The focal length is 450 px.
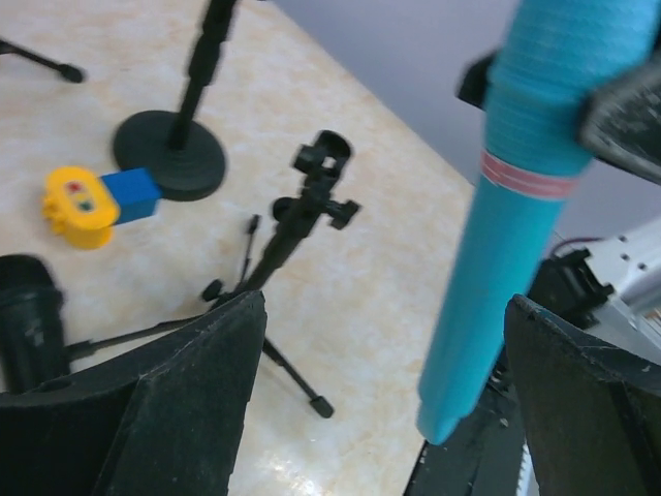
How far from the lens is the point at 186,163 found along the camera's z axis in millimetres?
464

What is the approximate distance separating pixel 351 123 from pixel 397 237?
0.20 m

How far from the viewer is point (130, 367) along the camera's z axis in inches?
3.55

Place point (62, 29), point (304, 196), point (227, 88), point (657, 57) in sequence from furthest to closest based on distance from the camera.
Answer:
1. point (227, 88)
2. point (62, 29)
3. point (304, 196)
4. point (657, 57)

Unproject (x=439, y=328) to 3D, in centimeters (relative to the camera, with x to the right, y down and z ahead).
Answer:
(5.1, 3.7, 20.2)

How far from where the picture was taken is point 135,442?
7.8 cm

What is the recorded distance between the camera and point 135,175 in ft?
1.35

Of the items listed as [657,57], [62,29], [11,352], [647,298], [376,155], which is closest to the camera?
[657,57]

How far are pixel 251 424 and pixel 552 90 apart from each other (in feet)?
1.12

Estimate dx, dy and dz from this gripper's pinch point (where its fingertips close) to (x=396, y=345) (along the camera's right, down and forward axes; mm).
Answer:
(56, 88, 338)

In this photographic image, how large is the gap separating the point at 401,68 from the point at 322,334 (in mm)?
533

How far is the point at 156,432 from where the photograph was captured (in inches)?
3.33

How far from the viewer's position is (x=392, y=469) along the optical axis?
0.41 meters

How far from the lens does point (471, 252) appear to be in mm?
171

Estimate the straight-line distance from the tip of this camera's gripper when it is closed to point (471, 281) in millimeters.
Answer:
49

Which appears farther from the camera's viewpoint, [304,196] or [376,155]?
[376,155]

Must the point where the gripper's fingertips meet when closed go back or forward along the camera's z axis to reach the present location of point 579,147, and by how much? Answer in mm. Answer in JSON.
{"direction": "back", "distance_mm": 26}

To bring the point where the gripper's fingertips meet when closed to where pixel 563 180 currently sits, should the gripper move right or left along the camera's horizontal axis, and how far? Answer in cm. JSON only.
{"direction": "right", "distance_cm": 6.0}

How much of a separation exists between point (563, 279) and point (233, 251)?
0.35m

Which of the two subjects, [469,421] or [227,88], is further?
[227,88]

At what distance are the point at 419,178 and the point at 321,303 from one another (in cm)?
30.6

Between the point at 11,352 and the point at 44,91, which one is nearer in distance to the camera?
the point at 11,352

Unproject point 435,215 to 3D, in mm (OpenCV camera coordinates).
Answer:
(156, -48, 651)

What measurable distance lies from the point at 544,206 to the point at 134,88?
48.9cm

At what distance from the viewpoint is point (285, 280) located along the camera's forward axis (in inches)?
18.36

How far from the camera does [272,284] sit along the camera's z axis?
456mm

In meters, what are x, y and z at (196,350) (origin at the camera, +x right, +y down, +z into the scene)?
(-0.029, 0.023, 0.101)
